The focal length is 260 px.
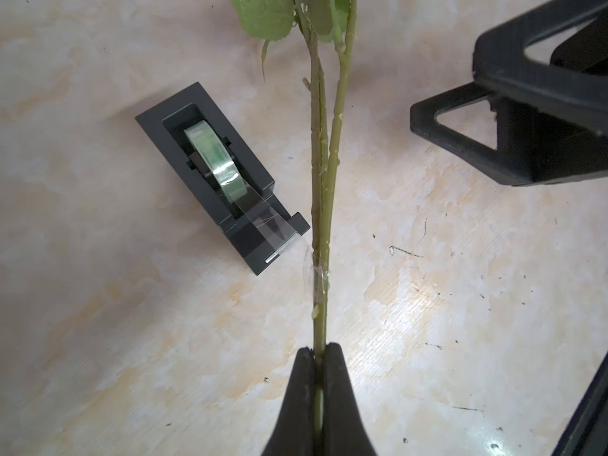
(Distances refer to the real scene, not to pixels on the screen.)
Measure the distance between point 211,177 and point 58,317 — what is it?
0.438ft

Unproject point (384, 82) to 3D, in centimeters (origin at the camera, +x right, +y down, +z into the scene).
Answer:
(8.4, -14.1, 25.7)

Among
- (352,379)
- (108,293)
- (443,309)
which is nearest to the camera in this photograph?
(108,293)

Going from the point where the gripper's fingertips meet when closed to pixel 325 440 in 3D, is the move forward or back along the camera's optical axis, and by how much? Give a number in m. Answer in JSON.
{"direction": "back", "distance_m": 0.036}

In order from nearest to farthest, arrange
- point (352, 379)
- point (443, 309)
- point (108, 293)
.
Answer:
1. point (108, 293)
2. point (352, 379)
3. point (443, 309)

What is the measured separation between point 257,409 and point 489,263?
0.807 ft

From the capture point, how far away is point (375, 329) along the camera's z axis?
0.218 meters

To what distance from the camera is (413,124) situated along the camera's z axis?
142 mm

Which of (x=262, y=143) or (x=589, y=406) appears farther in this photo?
(x=589, y=406)

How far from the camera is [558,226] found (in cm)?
27.7

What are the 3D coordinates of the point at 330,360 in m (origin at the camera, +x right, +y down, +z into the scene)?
(0.009, 0.041, 0.085)

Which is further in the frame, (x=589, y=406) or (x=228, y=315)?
(x=589, y=406)

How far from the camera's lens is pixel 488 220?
0.848ft

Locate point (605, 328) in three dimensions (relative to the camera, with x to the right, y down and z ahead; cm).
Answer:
(33.1, 10.3, 27.0)

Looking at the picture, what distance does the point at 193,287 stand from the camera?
194 millimetres

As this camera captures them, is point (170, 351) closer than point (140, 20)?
Yes

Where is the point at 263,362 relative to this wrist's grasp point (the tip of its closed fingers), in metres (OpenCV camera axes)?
(-0.034, 0.047, 0.100)

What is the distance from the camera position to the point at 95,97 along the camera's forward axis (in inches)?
7.85

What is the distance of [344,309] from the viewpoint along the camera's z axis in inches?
8.46

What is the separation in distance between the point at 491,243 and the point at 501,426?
0.156 metres

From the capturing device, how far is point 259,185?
16.6 centimetres

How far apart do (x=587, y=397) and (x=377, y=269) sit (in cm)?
25.5

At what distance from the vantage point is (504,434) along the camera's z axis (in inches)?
8.95

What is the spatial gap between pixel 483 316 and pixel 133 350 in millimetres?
295

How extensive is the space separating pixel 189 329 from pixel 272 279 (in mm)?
67

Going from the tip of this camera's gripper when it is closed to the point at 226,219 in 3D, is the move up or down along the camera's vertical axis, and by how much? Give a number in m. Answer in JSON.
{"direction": "up", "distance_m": 0.053}

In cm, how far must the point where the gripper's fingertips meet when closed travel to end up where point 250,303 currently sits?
11.3
